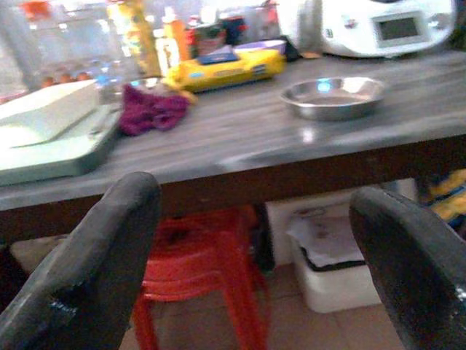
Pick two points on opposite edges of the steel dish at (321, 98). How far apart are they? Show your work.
Real size: about 12.9 cm
Endpoints: (283, 100), (382, 97)
Size in the image = sqrt((382 - 283)^2 + (100 - 97)^2) = 99 px
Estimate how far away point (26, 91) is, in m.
0.877
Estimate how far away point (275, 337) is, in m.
0.856
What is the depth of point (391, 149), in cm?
35.1
